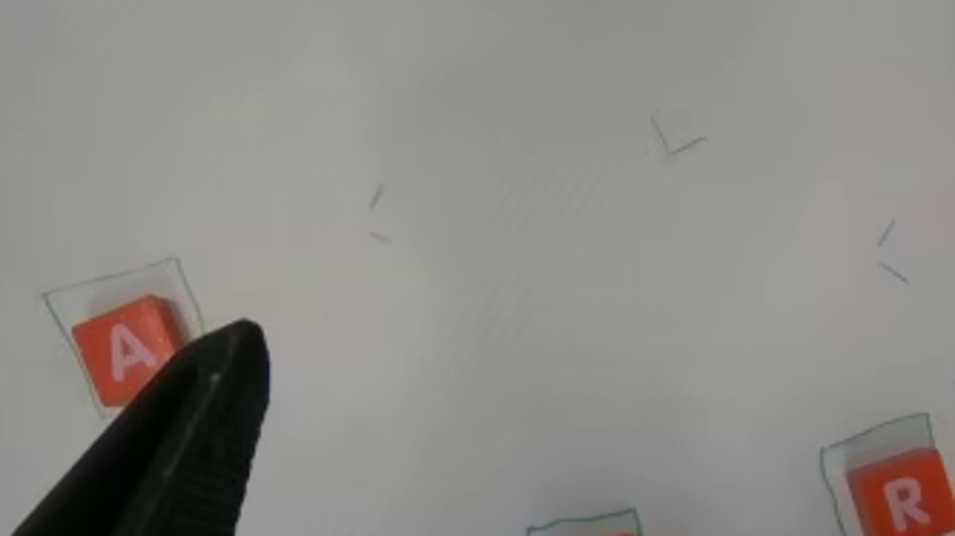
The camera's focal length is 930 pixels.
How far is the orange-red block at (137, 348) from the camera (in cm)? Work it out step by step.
True size ≈ 3.3 cm
Opposite edges: (87, 371), (179, 331)
Apparent size = √((179 − 87)² + (371 − 331)²) = 100 px
Distance = focal length × true size / apparent size = 930 × 3.3 / 100 = 30.7 cm
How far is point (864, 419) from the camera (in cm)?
33.3
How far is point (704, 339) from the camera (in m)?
0.332
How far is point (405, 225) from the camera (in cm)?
32.9
